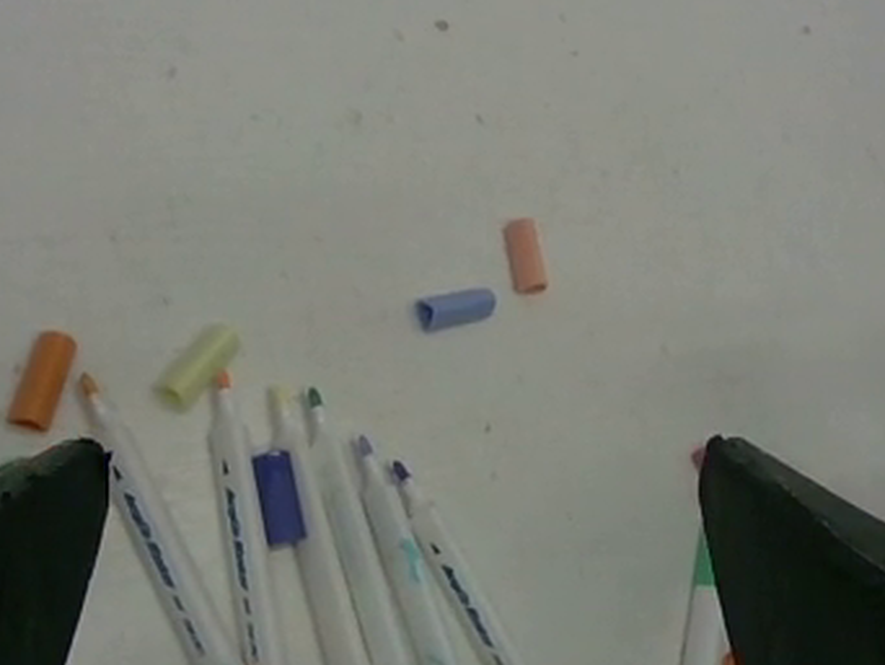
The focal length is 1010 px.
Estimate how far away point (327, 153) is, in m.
0.40
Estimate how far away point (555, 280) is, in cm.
43.3
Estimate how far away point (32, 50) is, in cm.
35.6
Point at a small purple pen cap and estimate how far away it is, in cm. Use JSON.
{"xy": [275, 472], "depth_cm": 33.5}
